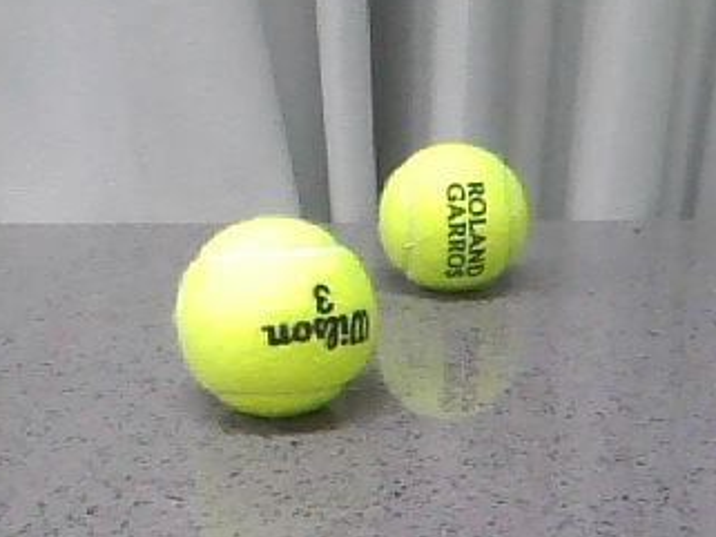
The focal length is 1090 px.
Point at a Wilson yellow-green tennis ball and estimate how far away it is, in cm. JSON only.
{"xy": [273, 293], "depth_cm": 34.6}
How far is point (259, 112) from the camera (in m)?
0.620
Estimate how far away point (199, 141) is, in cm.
62.5
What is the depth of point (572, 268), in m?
0.555
